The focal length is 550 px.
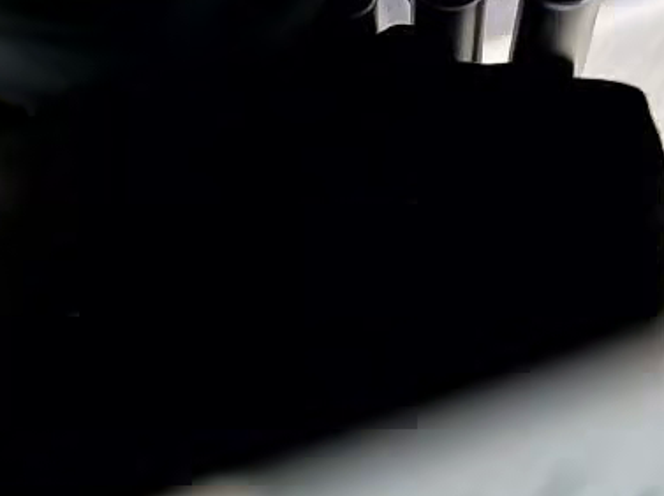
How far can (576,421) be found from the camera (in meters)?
0.096

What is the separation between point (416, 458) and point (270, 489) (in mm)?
29

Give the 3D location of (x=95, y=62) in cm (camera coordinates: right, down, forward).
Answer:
(-2.0, -1.6, 5.3)

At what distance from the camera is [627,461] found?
0.334 feet

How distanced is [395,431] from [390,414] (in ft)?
0.050

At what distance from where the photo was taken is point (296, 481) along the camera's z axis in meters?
0.059

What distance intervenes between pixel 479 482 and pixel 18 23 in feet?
0.303

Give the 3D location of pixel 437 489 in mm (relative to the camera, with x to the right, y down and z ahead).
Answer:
(18, 41, 89)

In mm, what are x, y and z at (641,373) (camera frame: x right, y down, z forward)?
(32, 13, 54)

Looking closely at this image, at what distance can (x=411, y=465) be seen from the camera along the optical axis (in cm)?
7.8

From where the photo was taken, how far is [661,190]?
0.194ft

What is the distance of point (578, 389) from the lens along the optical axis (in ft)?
0.291

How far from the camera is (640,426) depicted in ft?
0.349

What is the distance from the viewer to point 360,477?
65mm

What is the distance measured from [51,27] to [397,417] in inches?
1.70

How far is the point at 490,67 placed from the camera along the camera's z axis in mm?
75
